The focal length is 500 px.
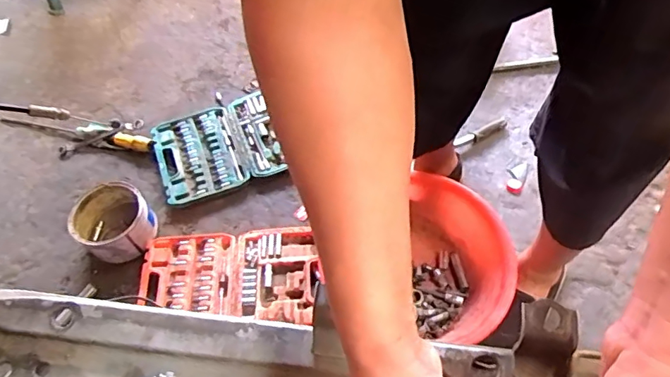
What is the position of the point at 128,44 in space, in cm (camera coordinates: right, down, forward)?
(-60.9, -42.3, 148.4)

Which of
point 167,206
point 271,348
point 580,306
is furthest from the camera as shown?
point 167,206

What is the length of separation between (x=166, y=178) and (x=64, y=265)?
283mm

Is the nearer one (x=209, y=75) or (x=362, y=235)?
(x=362, y=235)

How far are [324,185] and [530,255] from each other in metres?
0.688

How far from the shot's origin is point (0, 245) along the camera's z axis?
111.5cm

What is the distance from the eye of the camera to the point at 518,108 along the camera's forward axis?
4.210 ft

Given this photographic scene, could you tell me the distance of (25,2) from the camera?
62.25 inches

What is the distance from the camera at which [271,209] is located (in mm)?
1135

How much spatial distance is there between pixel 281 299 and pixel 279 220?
0.187 meters

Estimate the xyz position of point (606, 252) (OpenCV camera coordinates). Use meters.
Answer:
(0.575, 0.137, 1.059)

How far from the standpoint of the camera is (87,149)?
1.247 metres

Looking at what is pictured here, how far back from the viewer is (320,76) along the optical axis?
12.14 inches

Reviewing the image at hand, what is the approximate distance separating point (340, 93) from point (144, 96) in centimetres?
116.2

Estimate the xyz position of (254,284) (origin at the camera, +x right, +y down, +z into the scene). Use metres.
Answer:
(-0.165, 0.197, 1.021)

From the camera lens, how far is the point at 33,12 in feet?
5.117

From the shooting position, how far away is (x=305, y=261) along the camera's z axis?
1.052 meters

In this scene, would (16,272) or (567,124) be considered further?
(16,272)

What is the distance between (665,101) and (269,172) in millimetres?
814

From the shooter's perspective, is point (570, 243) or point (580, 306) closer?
point (570, 243)

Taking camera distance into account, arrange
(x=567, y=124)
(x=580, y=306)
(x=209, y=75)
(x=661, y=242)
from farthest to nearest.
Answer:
(x=209, y=75)
(x=580, y=306)
(x=567, y=124)
(x=661, y=242)

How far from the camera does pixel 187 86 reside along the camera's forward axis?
136.4cm

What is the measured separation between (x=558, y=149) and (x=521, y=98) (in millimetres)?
610
